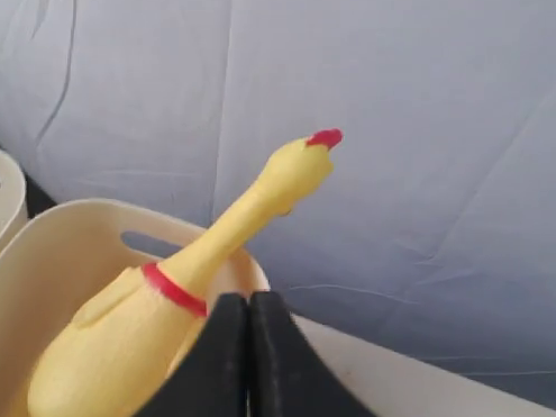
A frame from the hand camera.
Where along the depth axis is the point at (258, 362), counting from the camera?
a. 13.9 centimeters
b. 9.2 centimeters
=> b
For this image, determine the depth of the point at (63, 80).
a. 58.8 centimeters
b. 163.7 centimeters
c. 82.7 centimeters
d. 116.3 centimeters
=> a
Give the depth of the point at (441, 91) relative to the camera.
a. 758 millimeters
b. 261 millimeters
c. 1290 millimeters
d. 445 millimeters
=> d
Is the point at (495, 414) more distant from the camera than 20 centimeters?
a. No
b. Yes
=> b
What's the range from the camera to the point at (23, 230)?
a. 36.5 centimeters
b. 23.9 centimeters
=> a
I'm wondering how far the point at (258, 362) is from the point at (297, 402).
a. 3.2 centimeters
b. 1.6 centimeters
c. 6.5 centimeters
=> b
